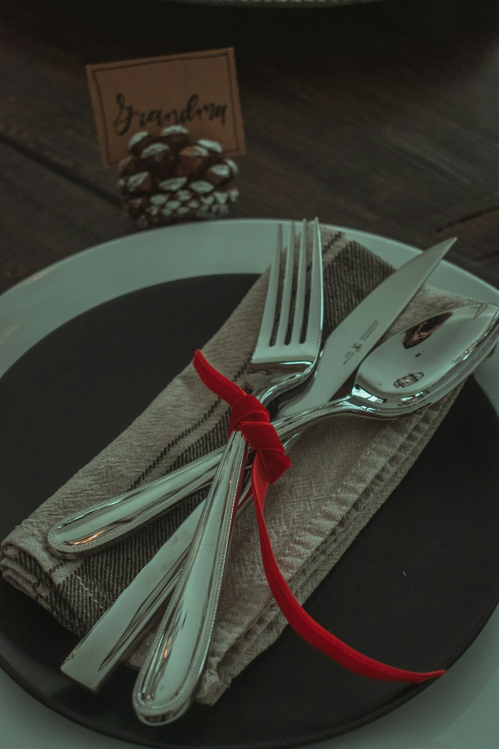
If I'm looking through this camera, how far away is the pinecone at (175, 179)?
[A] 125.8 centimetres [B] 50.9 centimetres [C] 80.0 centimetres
B

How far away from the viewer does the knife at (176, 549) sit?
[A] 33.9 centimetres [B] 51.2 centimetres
A

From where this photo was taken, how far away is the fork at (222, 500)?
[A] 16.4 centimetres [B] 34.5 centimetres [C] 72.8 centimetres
B

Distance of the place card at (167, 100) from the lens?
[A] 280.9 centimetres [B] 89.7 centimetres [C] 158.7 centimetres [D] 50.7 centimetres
D

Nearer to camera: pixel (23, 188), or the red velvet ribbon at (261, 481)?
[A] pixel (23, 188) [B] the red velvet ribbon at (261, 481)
B

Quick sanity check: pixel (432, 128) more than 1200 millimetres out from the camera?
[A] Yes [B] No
B

